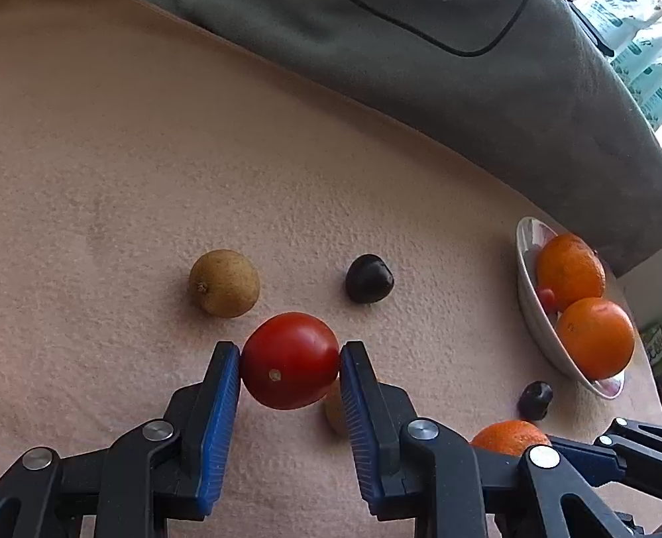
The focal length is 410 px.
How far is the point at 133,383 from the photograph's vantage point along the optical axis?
0.401 ft

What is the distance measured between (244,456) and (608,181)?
0.48 metres

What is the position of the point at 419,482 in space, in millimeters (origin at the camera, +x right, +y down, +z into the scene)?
(19, 44, 74)

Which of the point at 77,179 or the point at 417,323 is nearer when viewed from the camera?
the point at 77,179

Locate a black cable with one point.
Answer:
(421, 34)

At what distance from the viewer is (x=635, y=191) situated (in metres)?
0.41

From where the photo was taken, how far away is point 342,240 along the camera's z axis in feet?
0.74

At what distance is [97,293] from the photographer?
0.430ft

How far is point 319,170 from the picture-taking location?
24.8 centimetres

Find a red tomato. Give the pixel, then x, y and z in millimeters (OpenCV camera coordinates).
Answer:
(289, 368), at (-12, 29, 116)

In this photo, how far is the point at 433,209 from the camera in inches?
12.05

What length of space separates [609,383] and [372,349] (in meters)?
0.25

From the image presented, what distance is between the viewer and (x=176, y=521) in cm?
10.3

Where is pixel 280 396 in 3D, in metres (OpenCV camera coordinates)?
(-0.015, 0.039, 0.118)

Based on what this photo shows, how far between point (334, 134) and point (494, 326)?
0.18 meters

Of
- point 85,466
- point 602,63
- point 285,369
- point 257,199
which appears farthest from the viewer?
point 602,63

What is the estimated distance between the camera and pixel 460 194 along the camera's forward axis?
34.6 centimetres

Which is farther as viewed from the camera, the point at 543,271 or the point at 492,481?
the point at 543,271

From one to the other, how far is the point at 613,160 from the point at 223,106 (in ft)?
1.36
